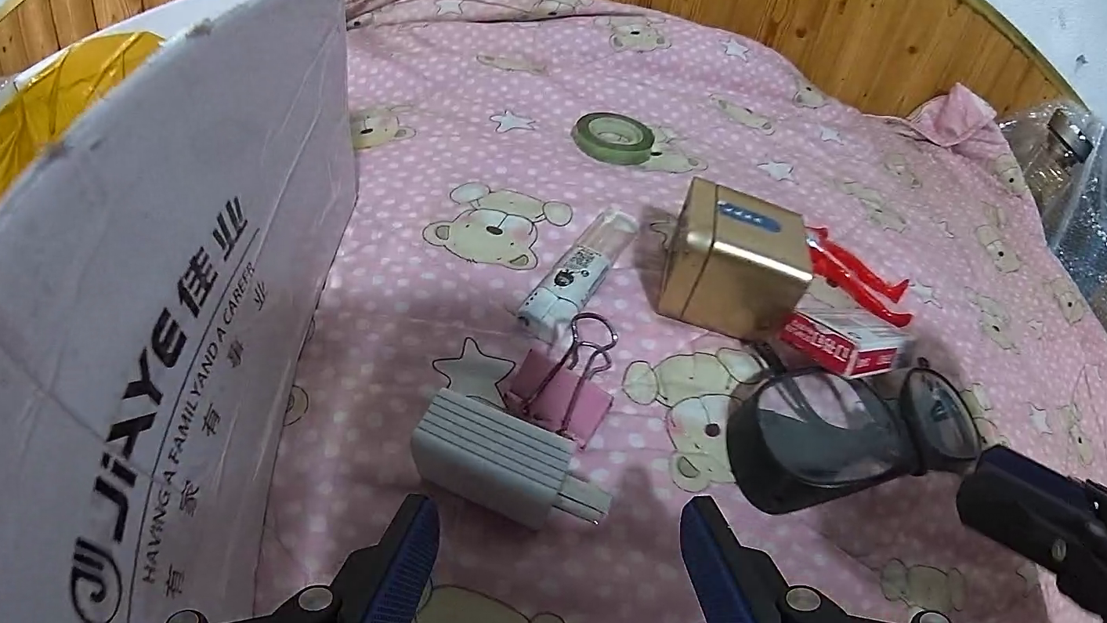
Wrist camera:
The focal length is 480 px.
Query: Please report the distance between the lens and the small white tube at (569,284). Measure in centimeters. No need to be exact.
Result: 19cm
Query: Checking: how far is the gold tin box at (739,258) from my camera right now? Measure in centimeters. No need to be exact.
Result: 16cm
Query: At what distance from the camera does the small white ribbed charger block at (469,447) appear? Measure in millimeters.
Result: 126mm
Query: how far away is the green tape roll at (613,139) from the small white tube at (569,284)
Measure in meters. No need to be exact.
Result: 0.13m
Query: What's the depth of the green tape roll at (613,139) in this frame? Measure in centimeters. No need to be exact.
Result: 26cm
